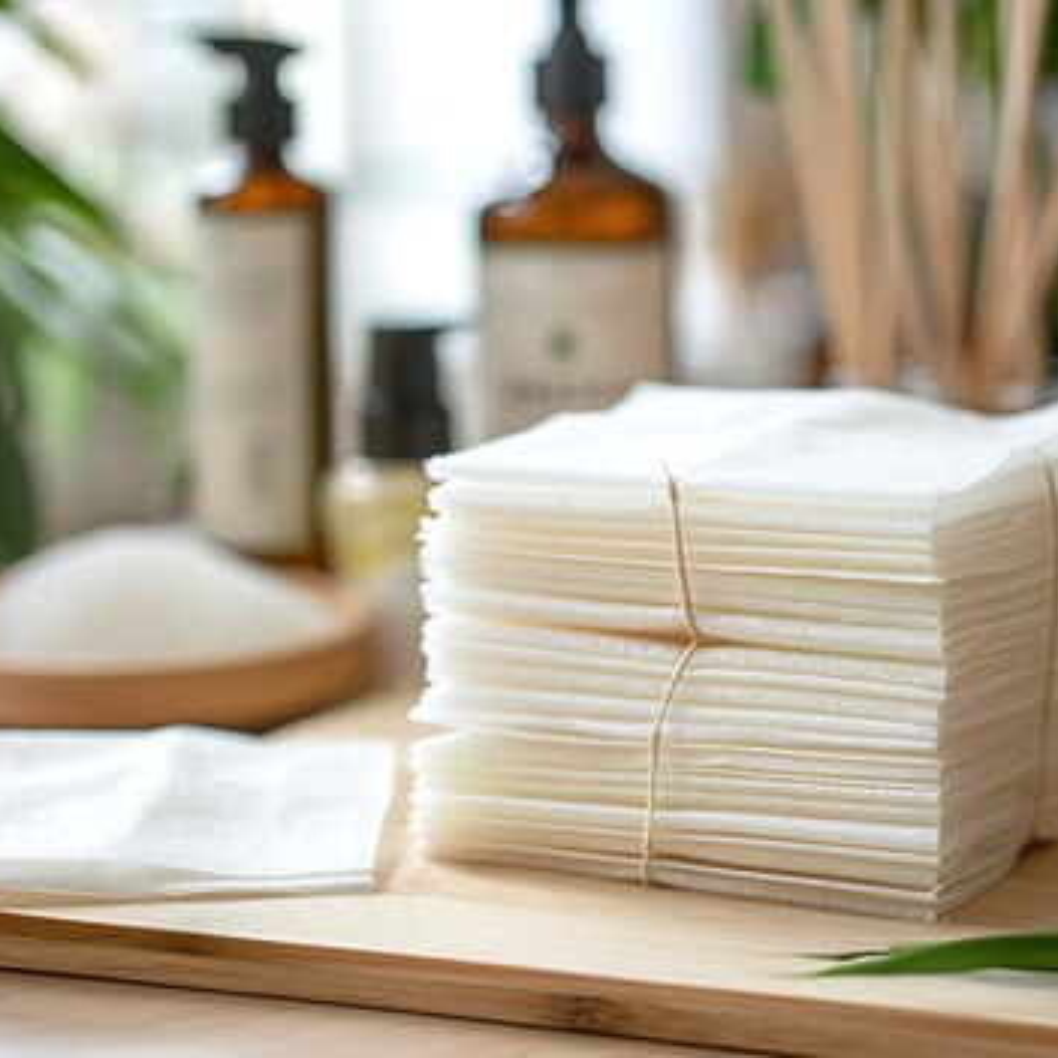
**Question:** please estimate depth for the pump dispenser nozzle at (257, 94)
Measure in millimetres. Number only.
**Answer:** 1163

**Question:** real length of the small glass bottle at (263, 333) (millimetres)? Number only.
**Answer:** 162

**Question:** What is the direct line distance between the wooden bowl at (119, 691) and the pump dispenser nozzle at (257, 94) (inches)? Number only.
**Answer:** 8.9

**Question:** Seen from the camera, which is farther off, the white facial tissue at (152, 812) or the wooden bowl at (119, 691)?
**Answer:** wooden bowl

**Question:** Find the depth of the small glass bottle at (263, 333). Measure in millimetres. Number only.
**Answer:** 1191

